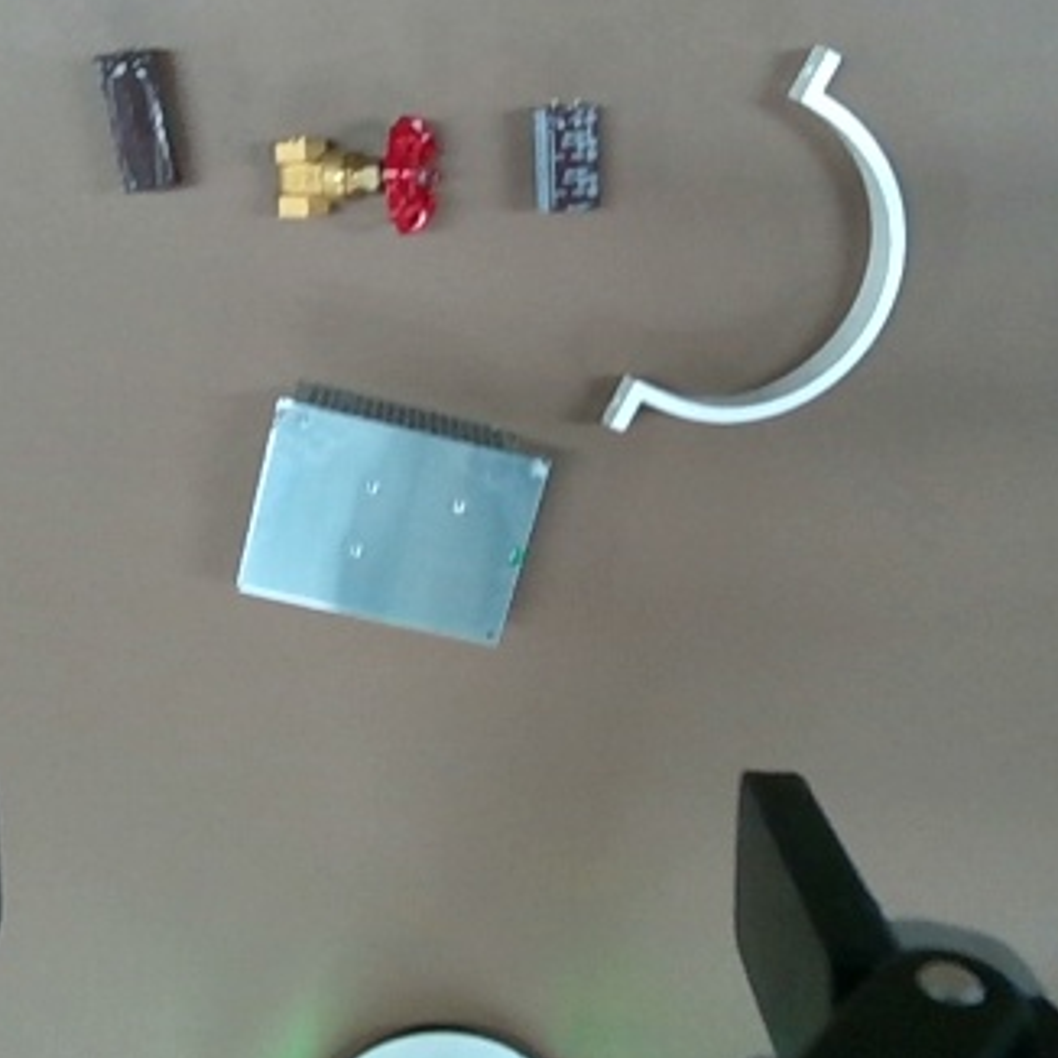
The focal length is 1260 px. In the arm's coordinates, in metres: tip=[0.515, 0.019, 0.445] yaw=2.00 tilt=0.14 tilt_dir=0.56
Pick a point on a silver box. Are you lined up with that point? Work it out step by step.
Silver box: pixel (394, 514)
Where the gripper would land: (405, 285)
Offset right in the image ≈ -0.008 m
Offset up in the image ≈ -0.103 m
Image right, in the arm's axes = (cos(yaw), sin(yaw)) = (cos(2.00), sin(2.00)) = (-0.416, 0.909)
Image up, in the arm's axes = (-sin(yaw), cos(yaw)) = (-0.909, -0.416)
Move = offset right * image right + offset up * image up = -0.008 * (-0.416, 0.909) + (-0.103) * (-0.909, -0.416) = (0.097, 0.036) m
Goal = tip + move = (0.515, 0.019) + (0.097, 0.036) = (0.612, 0.055) m
Length of the move = sqrt(0.097^2 + 0.036^2) = 0.103 m
Lined up (within 0.02 m)? 0.103 >= 0.02, so no
